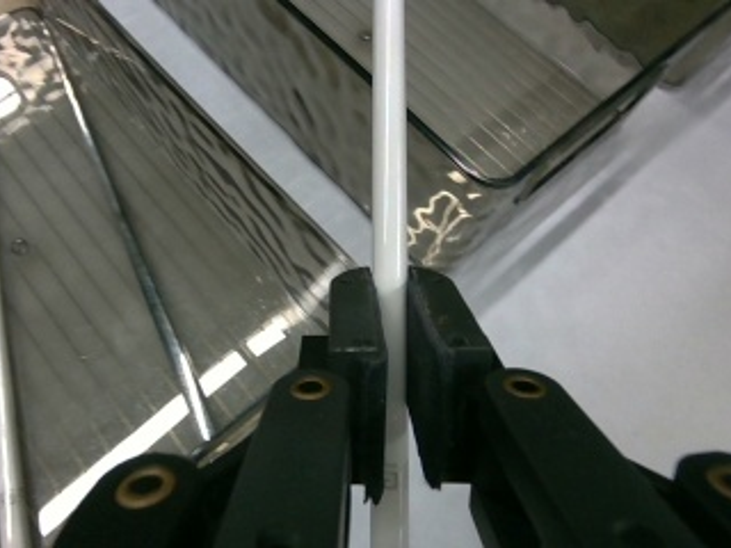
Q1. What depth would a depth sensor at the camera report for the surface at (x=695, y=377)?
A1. ~21.6 centimetres

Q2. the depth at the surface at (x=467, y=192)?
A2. ~15.8 centimetres

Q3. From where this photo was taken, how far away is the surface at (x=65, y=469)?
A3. ~17.4 centimetres

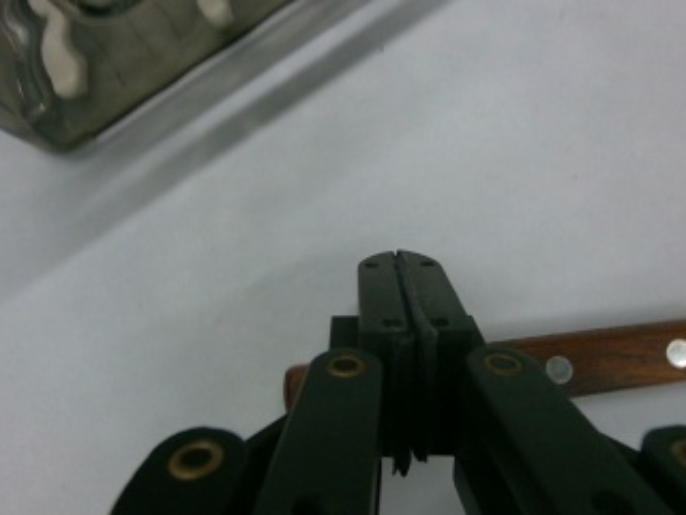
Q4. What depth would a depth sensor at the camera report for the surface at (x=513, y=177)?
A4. ~11.7 centimetres

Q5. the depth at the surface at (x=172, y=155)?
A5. ~12.6 centimetres

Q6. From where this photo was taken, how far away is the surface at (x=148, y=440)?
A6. ~11.4 centimetres

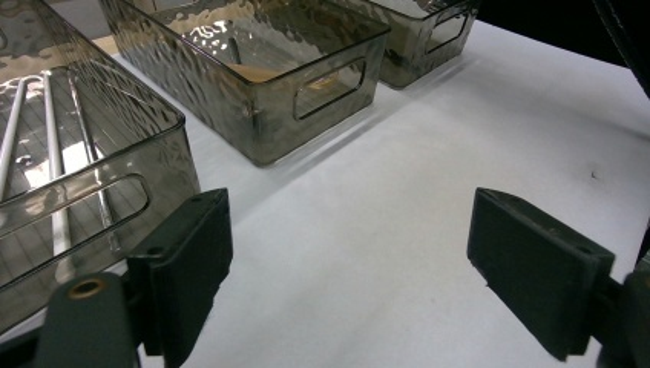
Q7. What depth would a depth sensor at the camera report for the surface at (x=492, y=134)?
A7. ~32.5 centimetres

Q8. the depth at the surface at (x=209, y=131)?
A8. ~29.4 centimetres

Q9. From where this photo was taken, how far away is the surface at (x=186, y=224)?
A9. ~7.6 centimetres

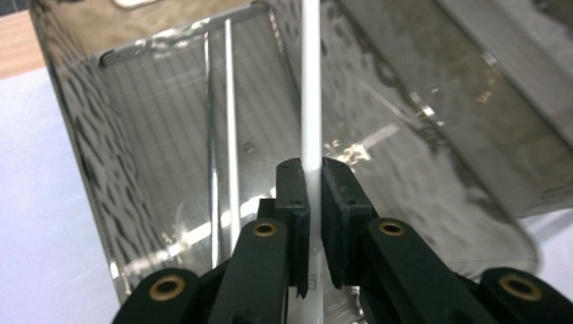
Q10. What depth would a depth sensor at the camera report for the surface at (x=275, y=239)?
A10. ~6.6 centimetres

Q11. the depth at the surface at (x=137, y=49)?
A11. ~23.7 centimetres

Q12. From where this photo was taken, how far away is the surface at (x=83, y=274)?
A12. ~17.7 centimetres

